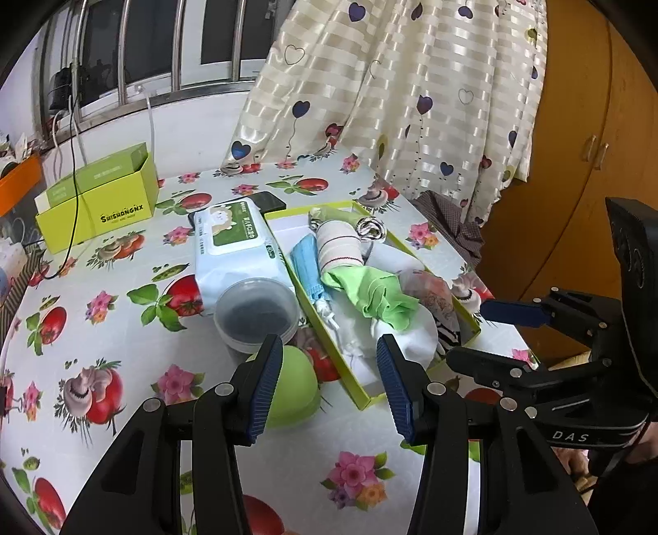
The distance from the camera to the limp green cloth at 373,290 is 0.206 meters.
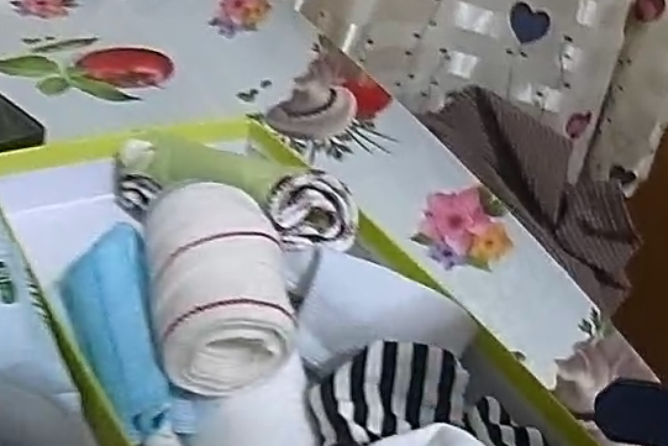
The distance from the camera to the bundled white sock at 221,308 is 0.233 meters.
